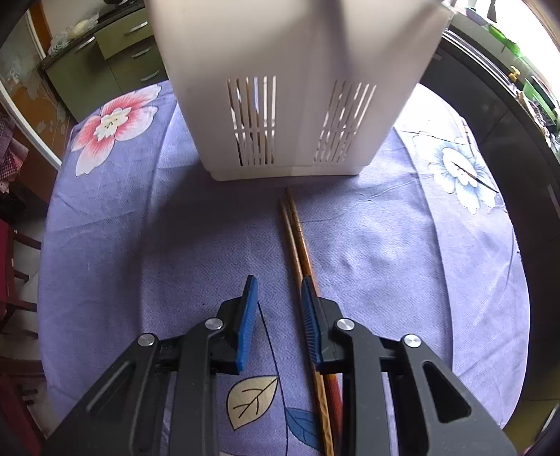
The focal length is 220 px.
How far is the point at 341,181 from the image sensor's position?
18.0 cm

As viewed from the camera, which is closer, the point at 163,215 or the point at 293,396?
the point at 293,396

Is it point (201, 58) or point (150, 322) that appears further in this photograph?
point (150, 322)

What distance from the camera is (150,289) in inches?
5.57

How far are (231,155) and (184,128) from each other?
0.103m

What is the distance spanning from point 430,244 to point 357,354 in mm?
150

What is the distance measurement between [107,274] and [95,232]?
46mm

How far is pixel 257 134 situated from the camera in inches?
5.04

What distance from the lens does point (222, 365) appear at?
0.066m

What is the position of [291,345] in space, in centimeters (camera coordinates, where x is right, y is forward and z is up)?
(0.8, 13.4, -7.8)

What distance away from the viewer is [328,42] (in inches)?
2.74

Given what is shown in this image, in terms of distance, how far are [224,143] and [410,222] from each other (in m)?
0.162

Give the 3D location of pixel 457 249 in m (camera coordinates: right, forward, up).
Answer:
(0.170, 0.163, -0.021)

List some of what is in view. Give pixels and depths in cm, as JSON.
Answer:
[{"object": "white utensil holder", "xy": [295, 82], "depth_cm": 9.2}, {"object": "bench", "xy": [143, 223], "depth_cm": 16.0}]

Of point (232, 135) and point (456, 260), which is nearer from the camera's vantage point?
point (232, 135)

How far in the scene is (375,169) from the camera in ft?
0.617

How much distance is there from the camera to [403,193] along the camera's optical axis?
0.181 meters

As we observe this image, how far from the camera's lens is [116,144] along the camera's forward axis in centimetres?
19.5
